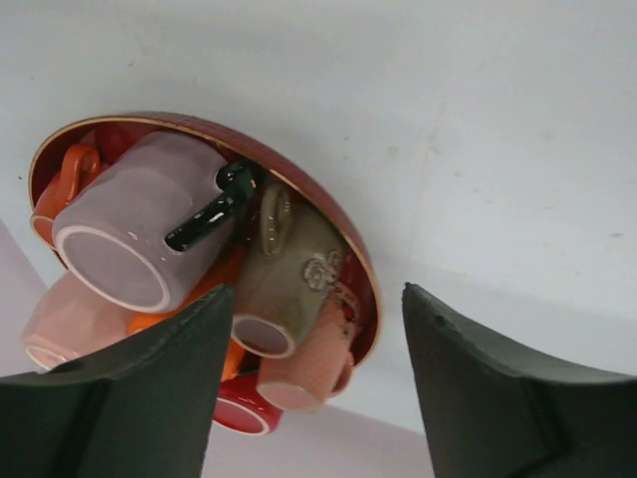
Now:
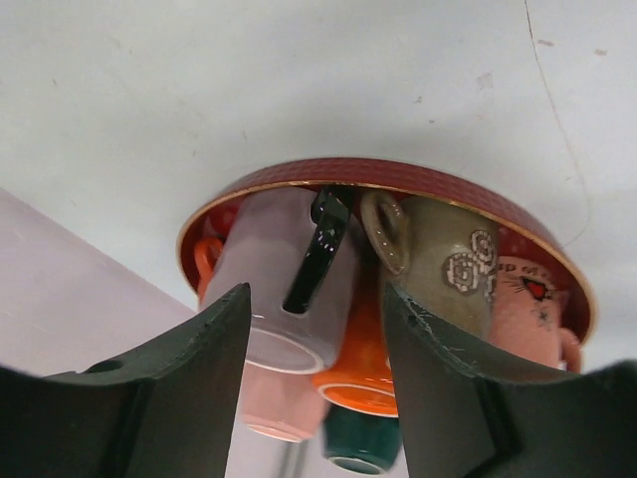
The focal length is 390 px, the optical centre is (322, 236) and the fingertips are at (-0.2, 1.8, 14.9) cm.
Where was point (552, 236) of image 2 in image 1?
[376, 278]
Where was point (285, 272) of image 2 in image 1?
[176, 214]
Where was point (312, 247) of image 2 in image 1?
[212, 203]
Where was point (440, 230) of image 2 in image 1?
[311, 237]
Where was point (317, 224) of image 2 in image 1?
[223, 189]
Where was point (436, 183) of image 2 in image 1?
[326, 201]
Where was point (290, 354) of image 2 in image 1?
[137, 284]
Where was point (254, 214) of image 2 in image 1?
[163, 150]
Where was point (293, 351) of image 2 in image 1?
[144, 282]
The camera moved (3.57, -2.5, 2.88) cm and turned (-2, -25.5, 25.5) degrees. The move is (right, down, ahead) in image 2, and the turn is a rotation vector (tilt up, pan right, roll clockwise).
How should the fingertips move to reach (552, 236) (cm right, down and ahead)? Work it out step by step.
Match in image 1: (376, 278)
Lens distortion: small
With the camera's turn undone = (376, 278) rotated by (2, 25.5, -25.5) degrees = (585, 195)
Shift in y = 195 - 236 = -41 px
Pixels from centre = 195 - 236 = -41 px
Depth = (focal length * move down - pixels from centre * move ahead) / shift = (390 * (-2.5) - (-41) * 2.88) / (-41) = (-975 - (-118.08)) / (-41) = -856.92 / (-41) = 20.9 cm
Right of the camera ~ 12.5 cm
Down from the camera ~ 0.0 cm
From the fingertips = (right, down, depth) - fingertips = (12.5, 0.0, 20.9) - (-0.2, 1.8, 14.9) = (12.7, -1.8, 6.0) cm
Between the fingers? no
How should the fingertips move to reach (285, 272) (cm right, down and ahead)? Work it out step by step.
Match in image 1: (176, 214)
Lens distortion: small
With the camera's turn undone = (176, 214) rotated by (2, 25.5, -25.5) degrees = (352, 226)
Shift in x = 352 - 285 = 67 px
Pixels from centre = 352 - 322 = 30 px
Depth = (focal length * move right - pixels from centre * move ahead) / shift = (390 * 3.57 - 30 * 2.88) / 67 = (1392.3 - 86.4) / 67 = 1305.9 / 67 = 19.5 cm
Right of the camera = (x - centre x) * depth / focal length = (285 - 322) * 19.5 / 390 = -1.9 cm
Down from the camera = (y - centre y) * depth / focal length = (272 - 236) * 19.5 / 390 = 1.8 cm
From the fingertips = (right, down, depth) - fingertips = (-1.9, 1.8, 19.5) - (-0.2, 1.8, 14.9) = (-1.7, 0.0, 4.6) cm
Between the fingers? no
